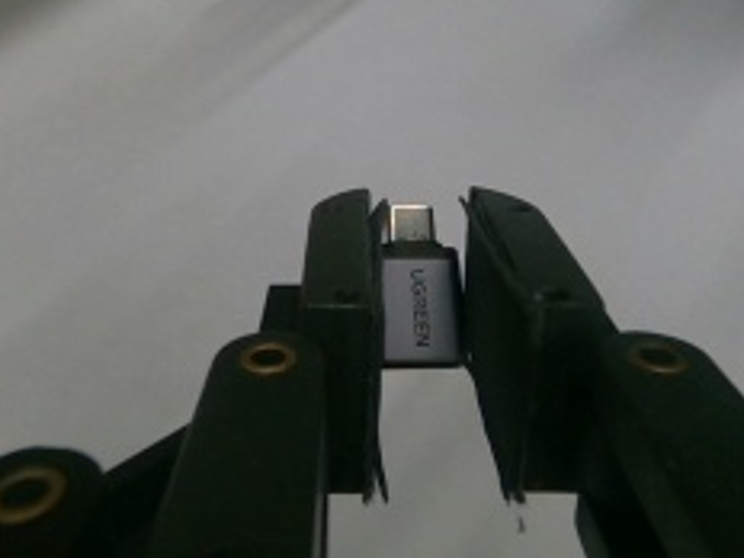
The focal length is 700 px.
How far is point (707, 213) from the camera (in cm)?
20.9
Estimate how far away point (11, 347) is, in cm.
16.8
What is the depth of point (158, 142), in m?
0.20
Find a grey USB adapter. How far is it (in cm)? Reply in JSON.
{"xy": [418, 277], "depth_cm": 9.1}
